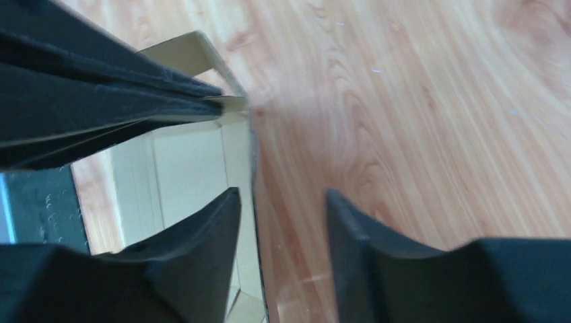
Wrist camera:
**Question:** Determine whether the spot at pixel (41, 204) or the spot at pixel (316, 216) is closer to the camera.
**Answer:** the spot at pixel (316, 216)

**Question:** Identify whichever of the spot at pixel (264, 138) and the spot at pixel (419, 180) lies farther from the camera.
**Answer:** the spot at pixel (264, 138)

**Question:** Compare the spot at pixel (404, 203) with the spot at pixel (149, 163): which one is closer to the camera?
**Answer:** the spot at pixel (404, 203)

